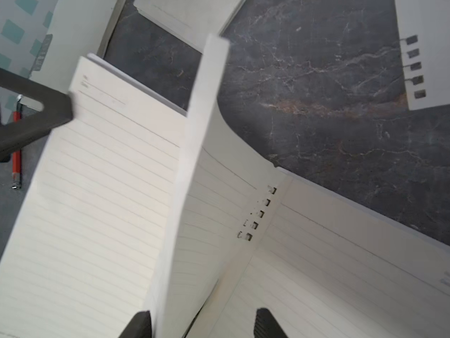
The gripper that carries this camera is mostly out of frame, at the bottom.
Ignoring sideways offset, the lined page near (71,283) is ahead of the fingertips along the gripper's pointing direction by 7.4 centimeters.
Straight-line range from the fingertips to the notebook near (362,318): 11.3 centimeters.
The arm's lateral step to align the jaws with the lined page near (71,283) is 10.3 centimeters to the left.
